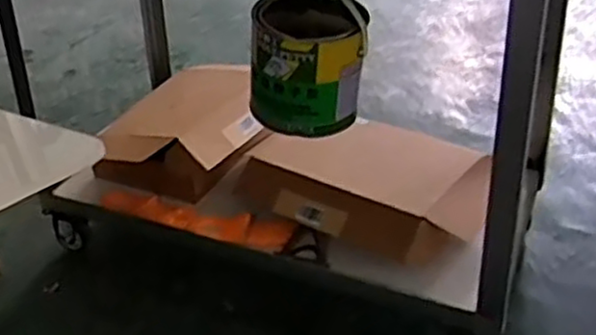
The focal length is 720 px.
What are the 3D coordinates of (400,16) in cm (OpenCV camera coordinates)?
(33.2, -49.4, 238.1)

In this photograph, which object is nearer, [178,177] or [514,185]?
[514,185]

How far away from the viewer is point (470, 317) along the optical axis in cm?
111.3

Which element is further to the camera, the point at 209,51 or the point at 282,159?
the point at 209,51

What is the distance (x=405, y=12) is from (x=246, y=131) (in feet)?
3.91

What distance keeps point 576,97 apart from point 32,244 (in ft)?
4.46

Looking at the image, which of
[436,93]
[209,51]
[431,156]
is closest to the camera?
[431,156]

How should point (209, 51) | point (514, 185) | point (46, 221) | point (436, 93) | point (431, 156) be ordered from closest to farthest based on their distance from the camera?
1. point (514, 185)
2. point (431, 156)
3. point (46, 221)
4. point (436, 93)
5. point (209, 51)

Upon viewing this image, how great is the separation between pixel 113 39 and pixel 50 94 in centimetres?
34.8

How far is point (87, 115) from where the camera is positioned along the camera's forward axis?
1931 millimetres

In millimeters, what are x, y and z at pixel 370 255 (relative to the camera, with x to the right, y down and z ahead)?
(116, 142, 1211)

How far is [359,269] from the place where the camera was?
120.5 cm

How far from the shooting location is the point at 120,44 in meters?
2.23

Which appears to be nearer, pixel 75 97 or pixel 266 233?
pixel 266 233

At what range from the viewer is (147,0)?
1.60 metres

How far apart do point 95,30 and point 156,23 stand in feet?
2.77

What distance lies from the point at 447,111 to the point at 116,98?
2.955 feet

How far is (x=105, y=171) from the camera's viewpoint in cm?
144.4

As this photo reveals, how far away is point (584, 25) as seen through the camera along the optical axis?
7.251 ft

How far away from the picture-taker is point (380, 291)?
46.13 inches

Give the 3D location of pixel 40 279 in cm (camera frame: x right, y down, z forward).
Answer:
(-49.6, 21.7, 137.5)

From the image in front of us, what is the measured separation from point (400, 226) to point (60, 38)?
1586mm

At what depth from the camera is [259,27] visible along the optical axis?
3.100ft
